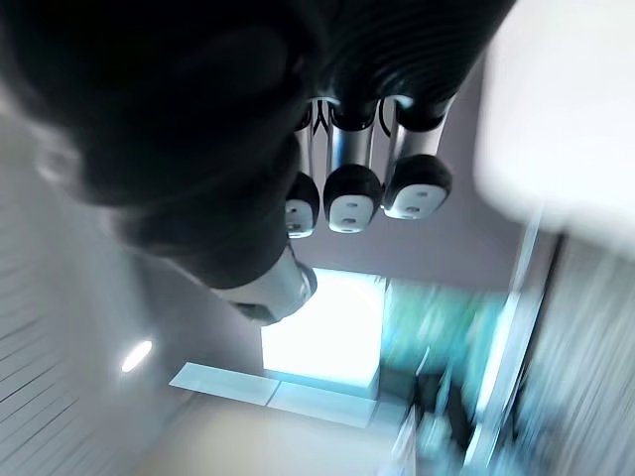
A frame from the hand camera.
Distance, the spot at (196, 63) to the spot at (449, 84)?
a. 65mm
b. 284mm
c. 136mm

a. 65mm

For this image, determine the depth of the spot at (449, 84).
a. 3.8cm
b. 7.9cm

b. 7.9cm

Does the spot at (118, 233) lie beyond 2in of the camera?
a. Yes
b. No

a. Yes

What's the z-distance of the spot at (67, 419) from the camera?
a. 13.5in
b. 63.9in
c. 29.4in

b. 63.9in

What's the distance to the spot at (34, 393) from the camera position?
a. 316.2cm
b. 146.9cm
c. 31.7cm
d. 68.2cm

b. 146.9cm

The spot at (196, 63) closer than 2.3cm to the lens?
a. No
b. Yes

a. No

